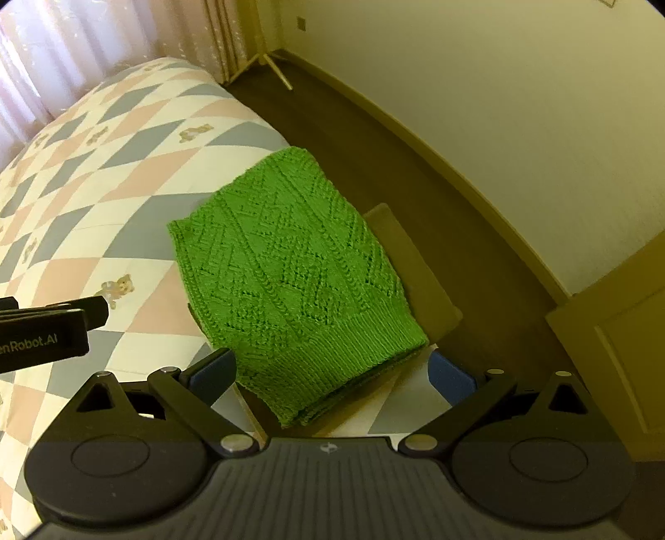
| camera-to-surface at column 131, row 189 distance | 49 cm |
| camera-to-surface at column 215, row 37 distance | 122 cm |
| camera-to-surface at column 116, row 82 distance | 72 cm |
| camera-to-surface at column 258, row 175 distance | 36 cm |
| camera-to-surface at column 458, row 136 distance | 106 cm |
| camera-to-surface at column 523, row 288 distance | 107 cm |
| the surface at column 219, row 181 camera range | 50 cm |
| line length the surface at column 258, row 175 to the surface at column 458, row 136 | 102 cm |
